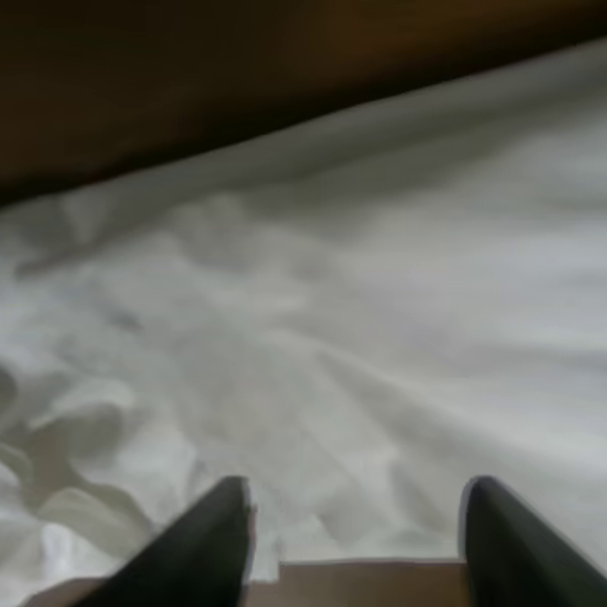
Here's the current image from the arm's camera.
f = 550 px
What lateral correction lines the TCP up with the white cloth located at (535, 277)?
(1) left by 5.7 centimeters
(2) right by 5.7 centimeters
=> 2
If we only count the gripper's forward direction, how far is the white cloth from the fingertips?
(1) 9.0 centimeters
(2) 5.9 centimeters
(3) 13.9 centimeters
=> 1
